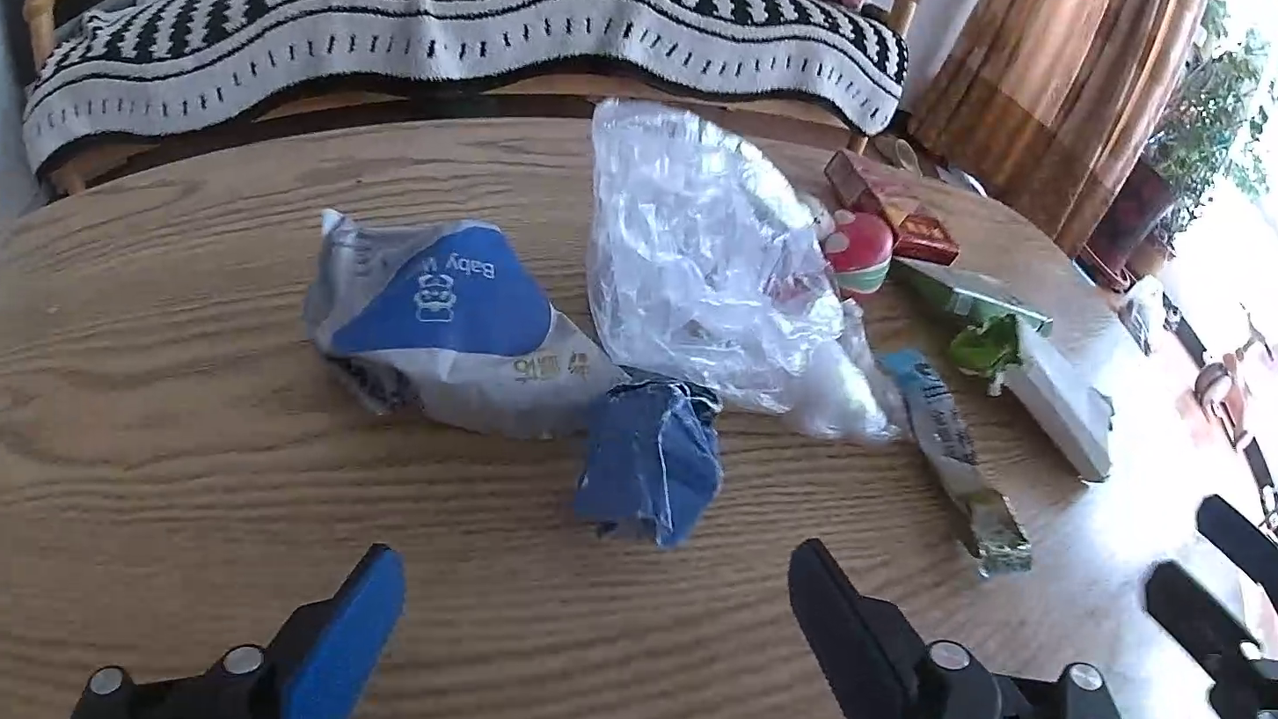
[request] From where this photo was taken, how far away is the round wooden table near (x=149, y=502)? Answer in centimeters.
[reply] about 13.1 cm
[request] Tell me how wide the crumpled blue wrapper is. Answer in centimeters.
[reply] about 3.4 cm
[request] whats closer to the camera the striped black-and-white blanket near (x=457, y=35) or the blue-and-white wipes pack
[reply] the blue-and-white wipes pack
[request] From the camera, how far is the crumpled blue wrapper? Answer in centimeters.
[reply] about 12.7 cm
